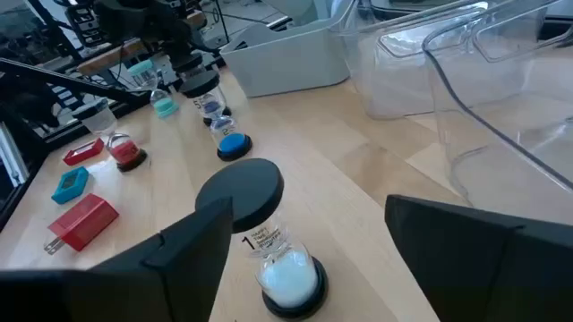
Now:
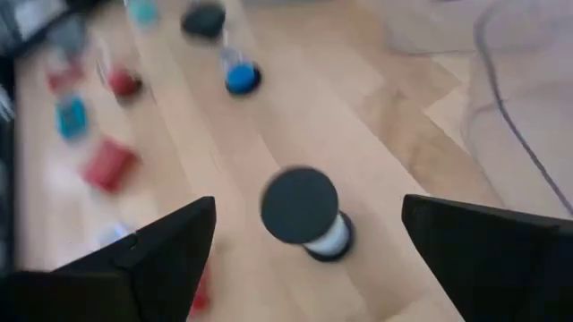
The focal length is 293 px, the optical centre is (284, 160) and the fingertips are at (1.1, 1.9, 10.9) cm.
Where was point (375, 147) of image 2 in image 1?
[357, 195]
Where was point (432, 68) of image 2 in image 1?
[411, 127]
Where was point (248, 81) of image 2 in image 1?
[238, 147]
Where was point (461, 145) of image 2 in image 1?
[448, 187]
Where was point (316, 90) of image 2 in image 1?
[301, 153]
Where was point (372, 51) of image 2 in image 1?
[355, 120]
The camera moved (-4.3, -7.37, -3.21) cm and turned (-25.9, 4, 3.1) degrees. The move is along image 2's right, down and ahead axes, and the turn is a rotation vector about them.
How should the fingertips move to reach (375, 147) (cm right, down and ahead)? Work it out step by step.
In image 1: (357, 195)
Lens distortion: small
Without the rotation = (357, 195) rotated by (25.9, -4, -3.1) degrees = (337, 55)
Shift in y = 55 - 147 = -92 px
Pixels from centre = 55 - 160 = -105 px
Depth = (focal length × move down - pixels from centre × move ahead) / shift = (293 × (-7.37) - (-105) × (-3.21)) / (-92) = (-2159.41 - 337.05) / (-92) = -2496.46 / (-92) = 27.1 cm
Right of the camera = (x - centre x) × depth / focal length = (375 - 284) × 27.1 / 293 = 8.4 cm
Down from the camera = (y - centre y) × depth / focal length = (147 - 160) × 27.1 / 293 = -1.2 cm
Offset = (right, down, depth) - fingertips = (8.4, -1.2, 27.1) - (1.1, 1.9, 10.9) = (7.3, -3.1, 16.2) cm
Would the fingertips close on that exact spot? no
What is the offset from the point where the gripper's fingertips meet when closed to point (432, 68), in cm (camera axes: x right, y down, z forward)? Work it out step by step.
In image 1: (411, 127)
Lens distortion: small
Without the rotation = (411, 127) rotated by (25.9, -4, -3.1) degrees = (401, -30)
Shift in y = -30 - 68 = -98 px
Pixels from centre = -30 - 160 = -190 px
Depth = (focal length × move down - pixels from centre × move ahead) / shift = (293 × (-7.37) - (-190) × (-3.21)) / (-98) = (-2159.41 - 609.9) / (-98) = -2769.31 / (-98) = 28.3 cm
Right of the camera ≈ 14.4 cm
Down from the camera ≈ -9.0 cm
Offset = (right, down, depth) - fingertips = (14.4, -9.0, 28.3) - (1.1, 1.9, 10.9) = (13.3, -10.9, 17.4) cm
Would the fingertips close on that exact spot? no
